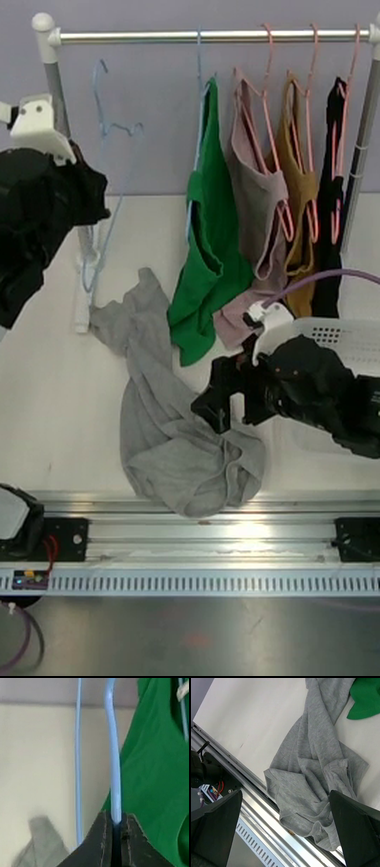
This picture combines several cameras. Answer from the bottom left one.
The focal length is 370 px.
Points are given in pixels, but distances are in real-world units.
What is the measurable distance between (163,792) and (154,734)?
7.9 centimetres

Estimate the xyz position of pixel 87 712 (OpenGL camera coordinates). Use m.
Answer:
(-0.013, 0.115, -0.720)

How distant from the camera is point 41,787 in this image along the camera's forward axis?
0.622 meters

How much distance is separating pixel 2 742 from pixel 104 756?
17.8cm

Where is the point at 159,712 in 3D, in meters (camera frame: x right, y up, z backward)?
(0.073, 0.066, -0.411)

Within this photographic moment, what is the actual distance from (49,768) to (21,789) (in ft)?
0.200

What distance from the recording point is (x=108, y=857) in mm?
98

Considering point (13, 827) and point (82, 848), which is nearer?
point (82, 848)

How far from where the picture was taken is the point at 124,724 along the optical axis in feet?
2.376

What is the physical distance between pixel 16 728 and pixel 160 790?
0.360m

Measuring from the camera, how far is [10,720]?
67.4cm

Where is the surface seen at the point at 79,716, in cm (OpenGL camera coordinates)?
(-2.7, 10.4, -69.8)

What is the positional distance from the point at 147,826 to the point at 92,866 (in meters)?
0.339

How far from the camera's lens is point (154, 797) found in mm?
407

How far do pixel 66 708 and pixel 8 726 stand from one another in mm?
115

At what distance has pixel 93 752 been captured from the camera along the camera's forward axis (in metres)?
0.676

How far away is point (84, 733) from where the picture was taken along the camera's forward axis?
695mm

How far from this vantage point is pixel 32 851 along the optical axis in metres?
0.565

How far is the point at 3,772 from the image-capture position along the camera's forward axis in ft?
2.037
